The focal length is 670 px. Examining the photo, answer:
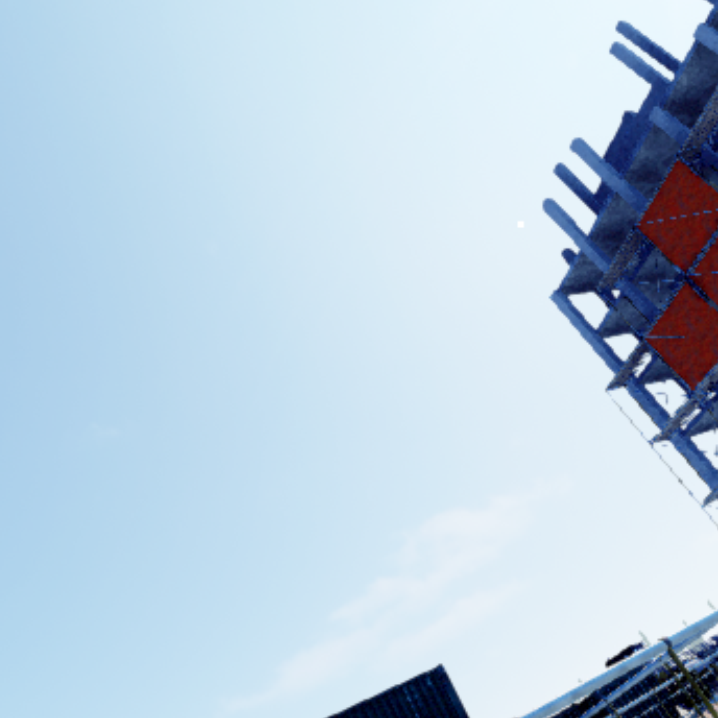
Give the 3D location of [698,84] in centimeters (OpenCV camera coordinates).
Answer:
(1730, -1374, 3330)

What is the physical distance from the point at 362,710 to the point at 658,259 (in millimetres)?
28723

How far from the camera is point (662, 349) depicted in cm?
3244

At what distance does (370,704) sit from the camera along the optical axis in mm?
18192

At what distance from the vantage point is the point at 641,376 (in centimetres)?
3653

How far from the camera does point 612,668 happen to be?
6.10 ft

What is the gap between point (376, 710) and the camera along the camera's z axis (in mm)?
18055

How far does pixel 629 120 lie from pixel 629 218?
31.3 ft

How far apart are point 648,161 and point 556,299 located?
9.55 meters

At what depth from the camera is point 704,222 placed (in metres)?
29.6

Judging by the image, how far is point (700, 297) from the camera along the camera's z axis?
3025cm

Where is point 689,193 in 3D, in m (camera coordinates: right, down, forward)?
(15.44, -7.58, 30.17)

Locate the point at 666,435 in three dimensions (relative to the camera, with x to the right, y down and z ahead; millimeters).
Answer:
(16537, 4156, 33932)

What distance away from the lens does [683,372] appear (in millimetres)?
31495

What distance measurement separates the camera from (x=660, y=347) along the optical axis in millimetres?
32547
